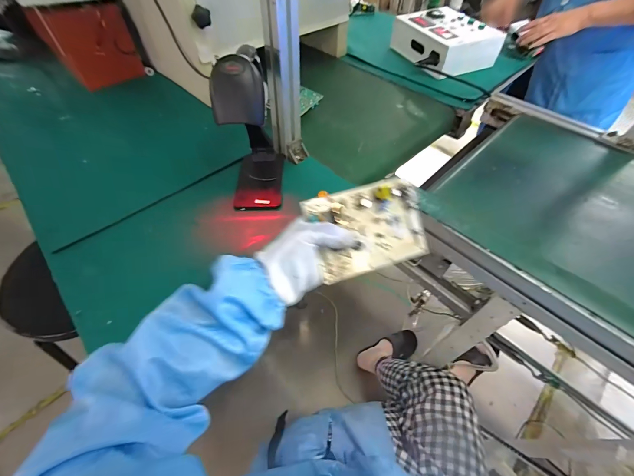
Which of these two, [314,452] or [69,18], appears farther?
[69,18]

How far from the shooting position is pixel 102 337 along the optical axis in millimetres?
345

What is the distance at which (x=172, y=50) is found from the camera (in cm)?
66.5

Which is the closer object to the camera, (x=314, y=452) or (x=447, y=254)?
(x=314, y=452)

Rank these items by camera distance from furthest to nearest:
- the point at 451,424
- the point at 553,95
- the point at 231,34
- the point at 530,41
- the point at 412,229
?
the point at 553,95
the point at 530,41
the point at 231,34
the point at 451,424
the point at 412,229

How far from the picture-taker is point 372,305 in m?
1.16

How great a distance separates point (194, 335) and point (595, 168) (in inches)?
29.99

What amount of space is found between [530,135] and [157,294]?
2.547ft

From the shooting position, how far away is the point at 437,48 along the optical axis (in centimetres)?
74.3

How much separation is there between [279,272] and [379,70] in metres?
0.75

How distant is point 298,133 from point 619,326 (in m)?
0.55

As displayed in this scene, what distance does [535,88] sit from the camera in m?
0.91

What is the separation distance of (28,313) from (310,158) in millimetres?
652

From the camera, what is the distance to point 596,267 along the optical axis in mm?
500

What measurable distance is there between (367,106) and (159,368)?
67.7 cm

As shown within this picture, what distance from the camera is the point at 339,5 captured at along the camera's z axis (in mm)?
768

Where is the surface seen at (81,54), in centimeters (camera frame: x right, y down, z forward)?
(-58.6, -45.5, 70.4)

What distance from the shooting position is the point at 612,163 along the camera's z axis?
0.55 m

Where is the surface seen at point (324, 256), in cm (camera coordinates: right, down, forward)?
(0.9, 2.2, 33.4)

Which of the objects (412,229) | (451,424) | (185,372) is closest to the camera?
(185,372)

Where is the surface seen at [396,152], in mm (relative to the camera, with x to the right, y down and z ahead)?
(168, -181, 596)

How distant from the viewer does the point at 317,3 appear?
0.77 meters

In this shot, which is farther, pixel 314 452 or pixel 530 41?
pixel 530 41
